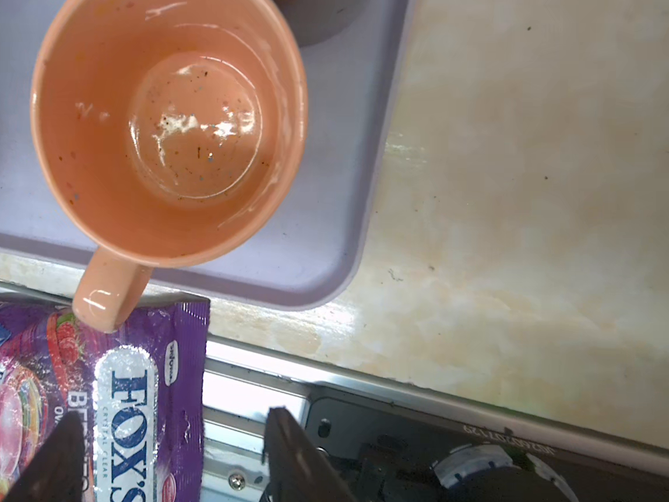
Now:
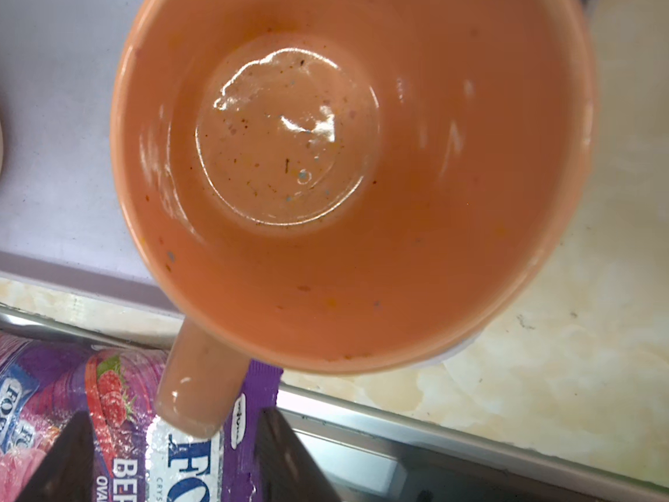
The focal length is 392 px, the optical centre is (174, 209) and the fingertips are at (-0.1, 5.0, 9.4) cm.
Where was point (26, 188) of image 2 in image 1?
[3, 177]
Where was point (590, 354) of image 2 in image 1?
[447, 299]
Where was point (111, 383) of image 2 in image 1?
[67, 331]
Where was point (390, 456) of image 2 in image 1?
[300, 395]
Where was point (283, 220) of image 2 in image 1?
[198, 194]
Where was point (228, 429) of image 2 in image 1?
[161, 368]
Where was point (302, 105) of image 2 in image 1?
[208, 106]
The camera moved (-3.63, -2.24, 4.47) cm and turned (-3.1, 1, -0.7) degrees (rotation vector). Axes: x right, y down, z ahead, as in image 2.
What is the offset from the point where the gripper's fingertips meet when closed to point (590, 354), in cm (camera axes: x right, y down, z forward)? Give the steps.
Same point in image 1: (447, 299)
Lens distortion: small
Without the rotation = (447, 299) rotated by (3.1, -1, 0.7) degrees = (433, 279)
Shift in x = 433 - 590 = -157 px
Pixels from centre = 433 - 174 = 259 px
Depth = (focal length * move right - pixels from centre * move ahead) / shift = (392 * (-3.63) - 259 * 4.47) / (-157) = (-1422.96 - 1157.73) / (-157) = -2580.69 / (-157) = 16.4 cm
Right of the camera: about 17.4 cm
Down from the camera: about 5.7 cm
From the fingertips = (right, down, depth) - fingertips = (17.4, 5.7, 16.4) - (-0.1, 5.0, 9.4) = (17.5, 0.7, 7.0) cm
If I closed now, would that point be between the fingertips? no
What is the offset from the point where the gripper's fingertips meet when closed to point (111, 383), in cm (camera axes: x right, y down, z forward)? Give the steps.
Same point in image 1: (67, 331)
Lens distortion: small
Without the rotation = (67, 331) rotated by (3.1, -1, 0.7) degrees = (60, 307)
Shift in y = 307 - 383 = -76 px
Pixels from centre = 307 - 209 = 98 px
Depth = (focal length * move down - pixels from centre * move ahead) / shift = (392 * (-2.24) - 98 * 4.47) / (-76) = (-878.08 - 438.06) / (-76) = -1316.14 / (-76) = 17.3 cm
Right of the camera: about -2.8 cm
Down from the camera: about 7.3 cm
From the fingertips = (right, down, depth) - fingertips = (-2.8, 7.3, 17.3) - (-0.1, 5.0, 9.4) = (-2.7, 2.3, 7.9) cm
If I closed now, would that point be between the fingertips? no
